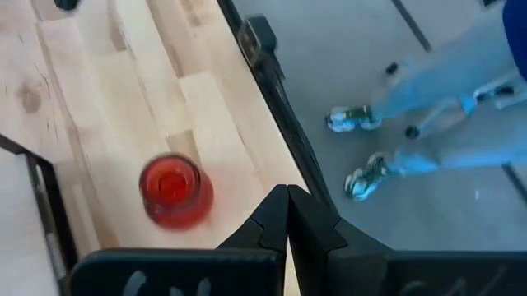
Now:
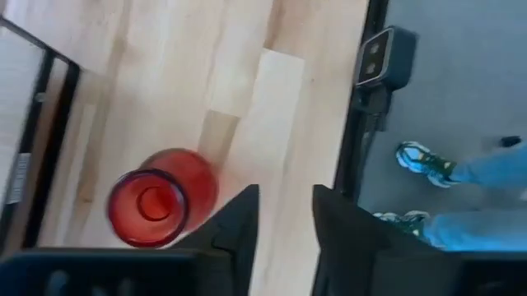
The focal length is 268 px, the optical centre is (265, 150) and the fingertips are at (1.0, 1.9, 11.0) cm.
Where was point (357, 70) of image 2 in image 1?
[246, 57]
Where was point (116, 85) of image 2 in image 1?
[87, 160]
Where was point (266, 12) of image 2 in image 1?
[165, 57]
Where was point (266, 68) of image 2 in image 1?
[188, 90]
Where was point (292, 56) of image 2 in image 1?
[199, 73]
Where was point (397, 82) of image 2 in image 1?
[271, 44]
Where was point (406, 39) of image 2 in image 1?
[258, 19]
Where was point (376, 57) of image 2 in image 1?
[250, 40]
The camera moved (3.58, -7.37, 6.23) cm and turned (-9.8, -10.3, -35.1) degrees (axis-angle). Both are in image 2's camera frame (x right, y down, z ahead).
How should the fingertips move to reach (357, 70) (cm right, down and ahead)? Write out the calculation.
In image 1: (246, 57)
Lens distortion: small
Corrected for the turn = (246, 57) rotated by (9.8, 10.3, 35.1) degrees = (369, 24)
Shift in y = 24 − 70 = -46 px
Pixels from centre = 24 − 150 = -126 px
Depth = (focal length × move down − pixels from centre × move ahead) ÷ shift = (268 × (-7.37) − (-126) × 6.23) ÷ (-46) = (-1975.16 − (-784.98)) ÷ (-46) = -1190.18 ÷ (-46) = 25.9 cm
Right of the camera ≈ 9.0 cm
Down from the camera ≈ -7.8 cm
Offset = (right, down, depth) − fingertips = (9.0, -7.8, 25.9) − (1.0, 1.9, 11.0) = (8.0, -9.7, 14.9) cm
Between the fingers? no
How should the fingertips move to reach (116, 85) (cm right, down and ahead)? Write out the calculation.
In image 1: (87, 160)
Lens distortion: small
Corrected for the turn = (87, 160) rotated by (9.8, 10.3, 35.1) degrees = (179, 32)
Shift in x = 179 − 116 = 63 px
Pixels from centre = 179 − 265 = -86 px
Depth = (focal length × move right − pixels from centre × move ahead) ÷ shift = (268 × 3.58 − (-86) × 6.23) ÷ 63 = (959.44 − (-535.78)) ÷ 63 = 1495.22 ÷ 63 = 23.7 cm
Right of the camera ≈ -13.3 cm
Down from the camera ≈ -5.9 cm
Offset = (right, down, depth) − fingertips = (-13.3, -5.9, 23.7) − (1.0, 1.9, 11.0) = (-14.3, -7.8, 12.7) cm
Between the fingers? no
